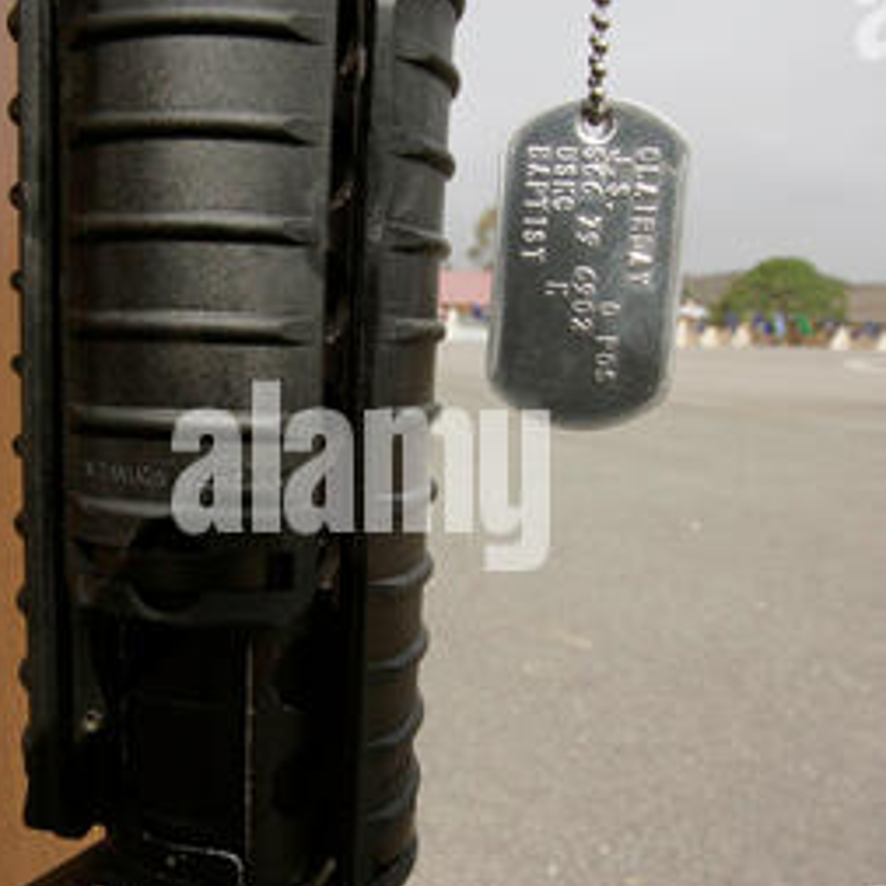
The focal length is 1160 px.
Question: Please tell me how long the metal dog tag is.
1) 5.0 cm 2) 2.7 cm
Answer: 1

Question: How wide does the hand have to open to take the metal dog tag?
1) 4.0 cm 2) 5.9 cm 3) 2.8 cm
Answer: 3

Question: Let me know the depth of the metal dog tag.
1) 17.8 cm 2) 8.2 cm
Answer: 1

